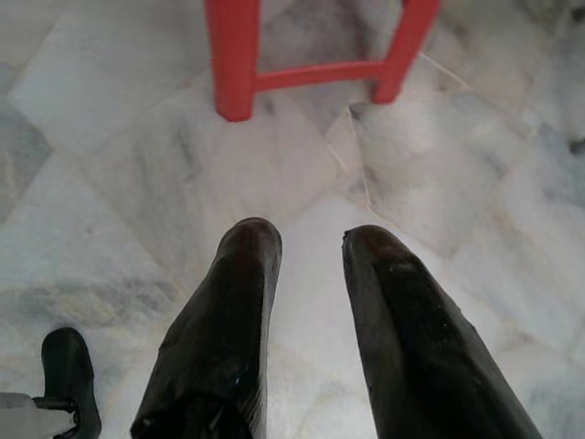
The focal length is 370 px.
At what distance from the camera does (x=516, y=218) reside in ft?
2.322

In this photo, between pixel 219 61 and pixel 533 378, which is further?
pixel 533 378

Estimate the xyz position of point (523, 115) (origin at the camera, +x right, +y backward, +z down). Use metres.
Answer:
(0.477, -0.756, -0.207)

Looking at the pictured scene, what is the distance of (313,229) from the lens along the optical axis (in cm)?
66.9

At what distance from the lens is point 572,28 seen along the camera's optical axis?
0.836 metres

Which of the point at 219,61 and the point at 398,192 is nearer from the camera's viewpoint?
the point at 219,61

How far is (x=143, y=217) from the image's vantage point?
25.68 inches

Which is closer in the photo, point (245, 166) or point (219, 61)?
point (219, 61)

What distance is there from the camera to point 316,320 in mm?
656

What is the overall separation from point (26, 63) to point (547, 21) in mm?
1087

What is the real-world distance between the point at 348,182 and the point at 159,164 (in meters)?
0.345

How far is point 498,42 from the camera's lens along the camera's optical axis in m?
0.801

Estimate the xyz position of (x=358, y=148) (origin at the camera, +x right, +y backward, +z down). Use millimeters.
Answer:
(123, -686, -125)

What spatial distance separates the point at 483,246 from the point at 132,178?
2.172 feet

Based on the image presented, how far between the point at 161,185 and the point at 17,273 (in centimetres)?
28.5

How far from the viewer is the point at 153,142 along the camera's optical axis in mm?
664

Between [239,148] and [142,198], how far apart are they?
19.4cm

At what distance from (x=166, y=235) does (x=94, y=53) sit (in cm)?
36.5

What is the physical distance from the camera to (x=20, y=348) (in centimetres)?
62.0

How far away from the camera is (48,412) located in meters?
0.492

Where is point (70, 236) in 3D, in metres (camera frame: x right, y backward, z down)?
(-0.388, -0.642, 0.036)
